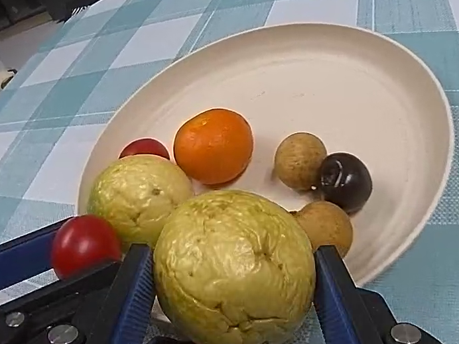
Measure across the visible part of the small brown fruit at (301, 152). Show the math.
Real size ≈ 2.7 cm
Edge pixels: (290, 186), (308, 133)
Size in the image = √((308 − 290)² + (186 − 133)²) = 56 px
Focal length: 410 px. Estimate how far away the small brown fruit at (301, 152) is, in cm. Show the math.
Distance from the camera = focal length × real size ÷ size in the image = 410 × 2.7 ÷ 56 = 19.8 cm
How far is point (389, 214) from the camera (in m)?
0.18
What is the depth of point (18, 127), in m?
0.38
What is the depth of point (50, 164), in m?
0.31
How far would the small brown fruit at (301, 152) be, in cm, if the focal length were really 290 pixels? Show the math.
Distance from the camera = focal length × real size ÷ size in the image = 290 × 2.7 ÷ 56 = 14.0 cm
